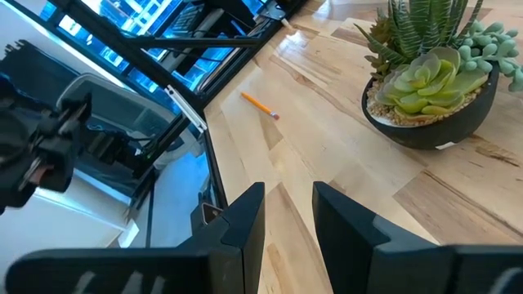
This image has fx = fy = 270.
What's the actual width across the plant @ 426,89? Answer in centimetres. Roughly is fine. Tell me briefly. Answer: The span of the plant @ 426,89 from edge to edge is 6 cm.
